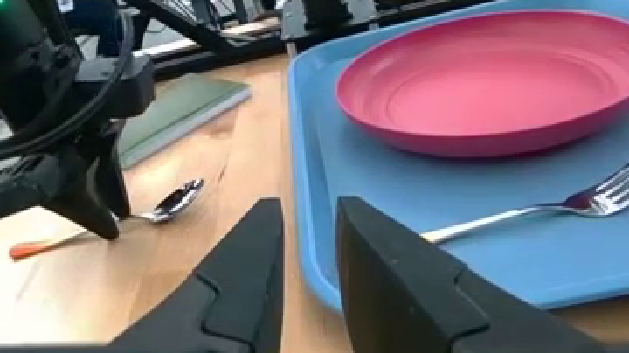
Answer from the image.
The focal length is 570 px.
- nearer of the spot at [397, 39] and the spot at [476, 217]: The spot at [476, 217].
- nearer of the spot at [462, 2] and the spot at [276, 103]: The spot at [276, 103].
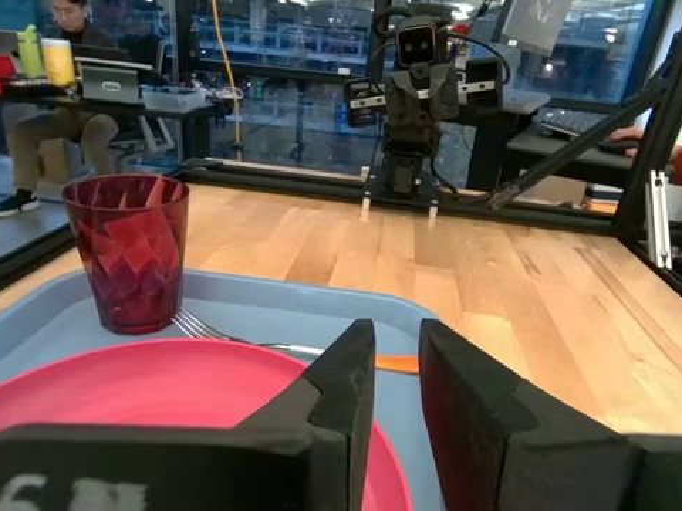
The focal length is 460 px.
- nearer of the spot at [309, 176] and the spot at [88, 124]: The spot at [309, 176].
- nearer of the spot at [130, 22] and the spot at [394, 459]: The spot at [394, 459].
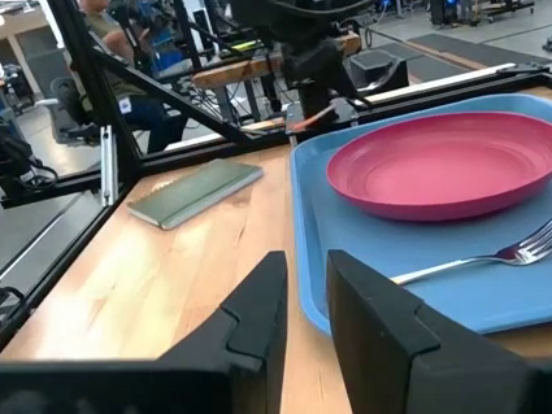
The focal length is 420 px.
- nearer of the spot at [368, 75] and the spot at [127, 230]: The spot at [127, 230].
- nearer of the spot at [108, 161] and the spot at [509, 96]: The spot at [509, 96].
